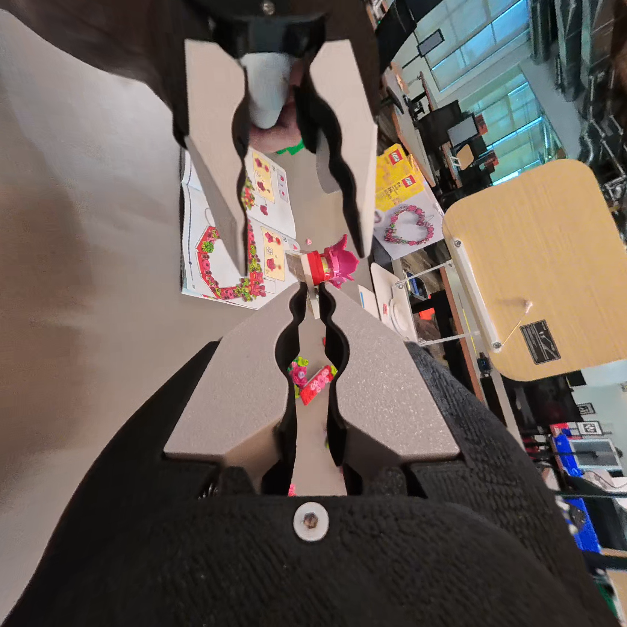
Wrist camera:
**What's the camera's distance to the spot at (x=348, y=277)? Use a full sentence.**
The estimated depth of the spot at (x=348, y=277) from the camera is 15.1 cm.

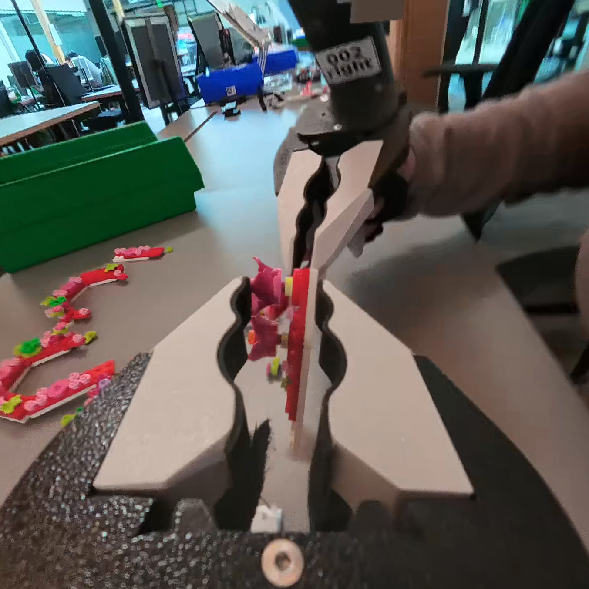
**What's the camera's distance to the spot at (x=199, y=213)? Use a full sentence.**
The estimated depth of the spot at (x=199, y=213) from the camera is 52.4 cm.

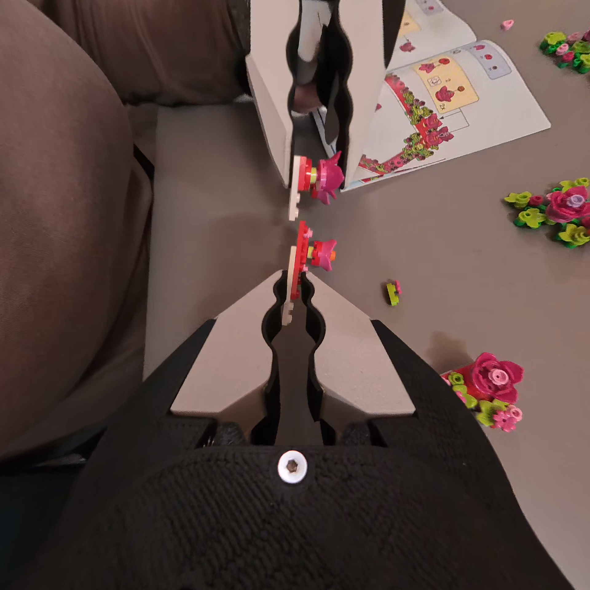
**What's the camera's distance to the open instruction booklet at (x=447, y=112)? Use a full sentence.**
The estimated depth of the open instruction booklet at (x=447, y=112) from the camera is 21.3 cm.

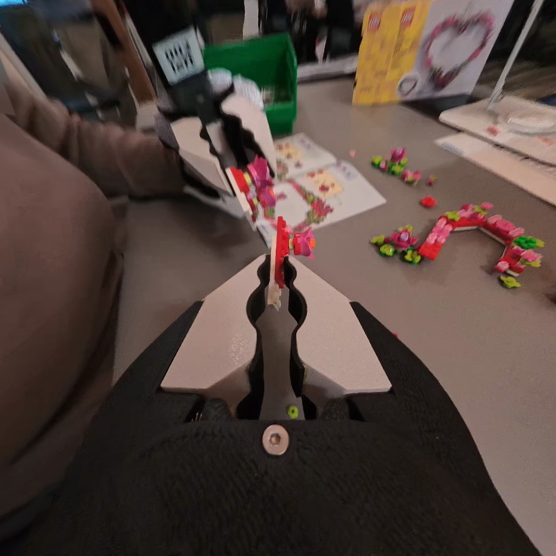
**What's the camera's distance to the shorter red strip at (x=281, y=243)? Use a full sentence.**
The estimated depth of the shorter red strip at (x=281, y=243) from the camera is 15.4 cm.

